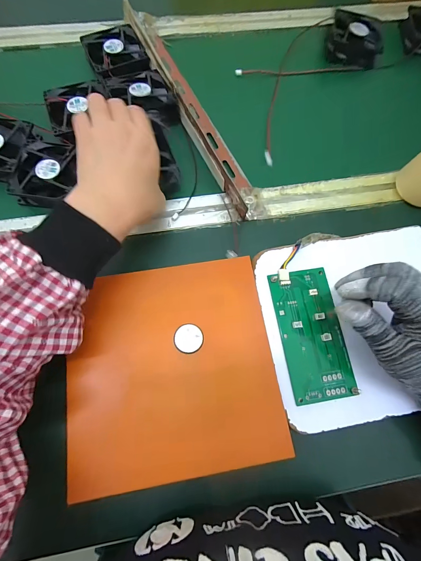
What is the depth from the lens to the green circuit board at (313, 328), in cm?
29.1
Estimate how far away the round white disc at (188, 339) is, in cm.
28.1
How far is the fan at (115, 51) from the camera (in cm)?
41.2
